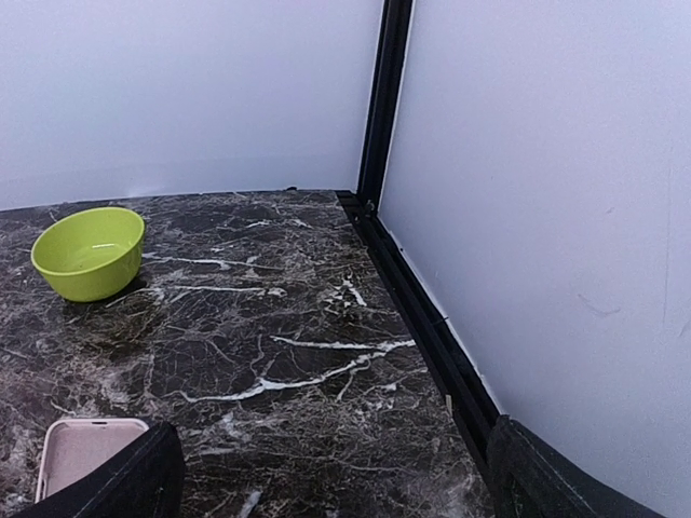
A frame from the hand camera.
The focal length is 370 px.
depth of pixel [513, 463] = 7.9 cm.
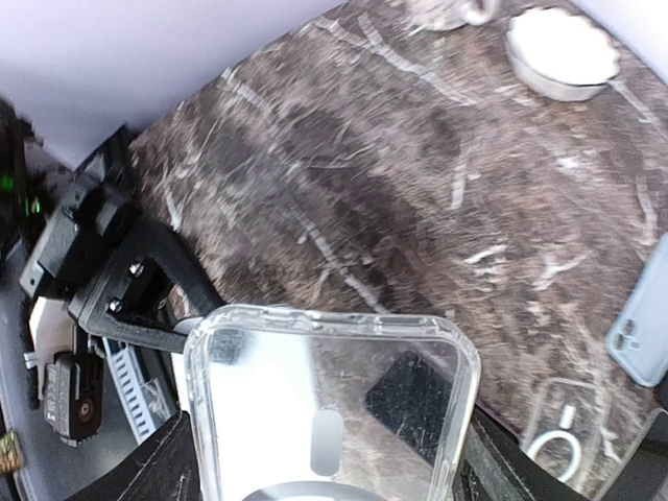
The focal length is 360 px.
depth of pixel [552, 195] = 30.9 cm.
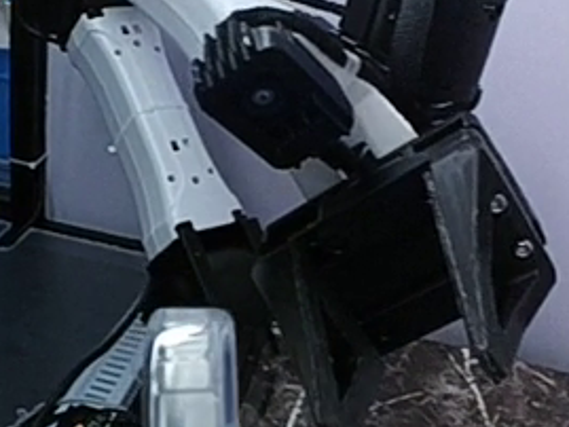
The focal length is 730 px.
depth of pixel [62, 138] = 74.5 cm.
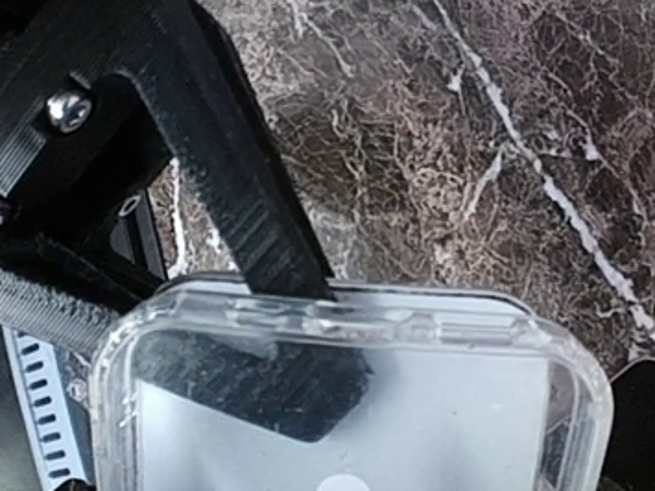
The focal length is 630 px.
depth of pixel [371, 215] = 29.4 cm.
